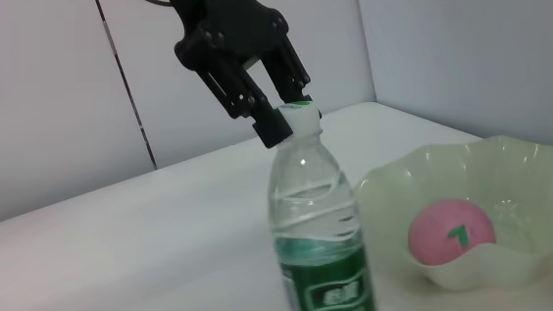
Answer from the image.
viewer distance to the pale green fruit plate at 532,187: 545 millimeters
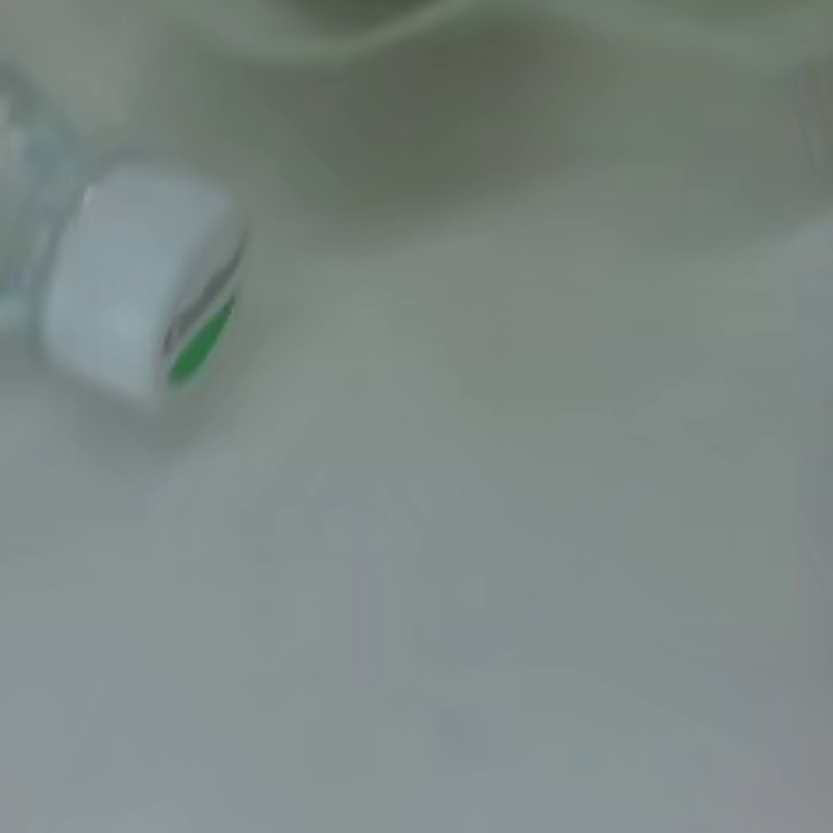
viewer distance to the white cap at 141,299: 283 millimeters
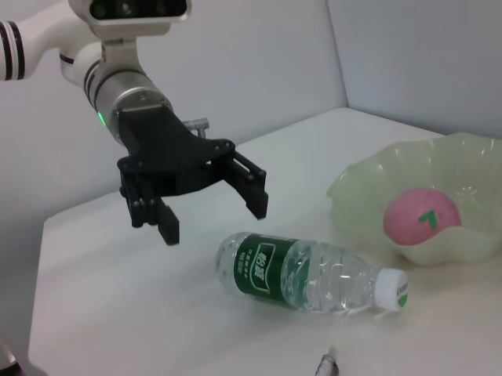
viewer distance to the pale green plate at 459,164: 535 millimeters
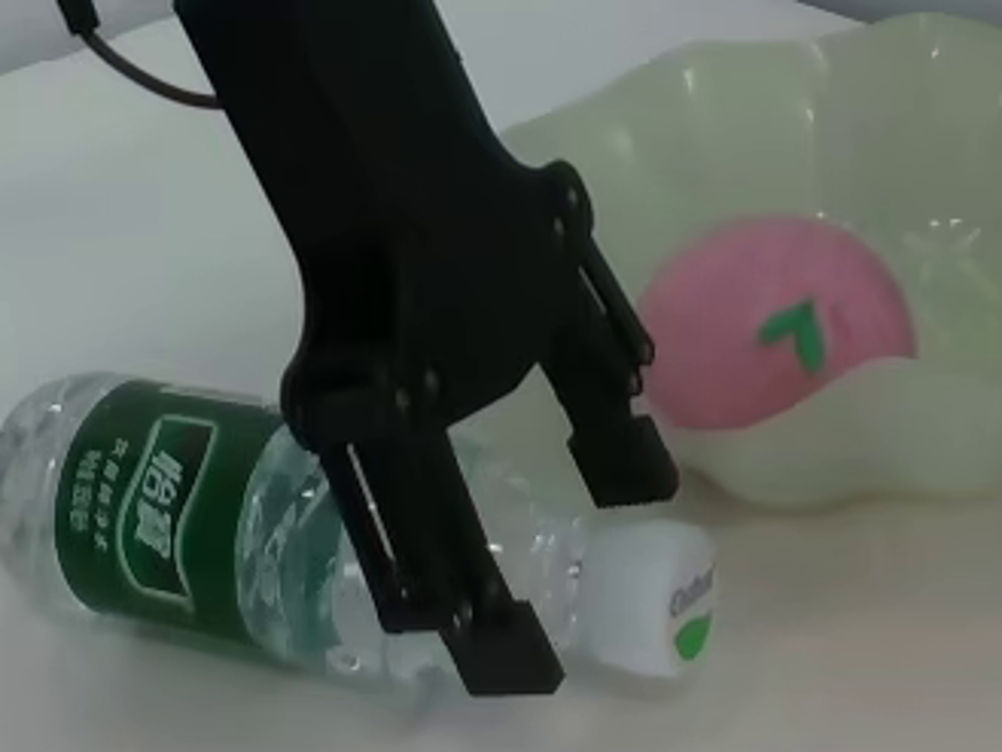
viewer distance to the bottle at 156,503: 425 millimeters
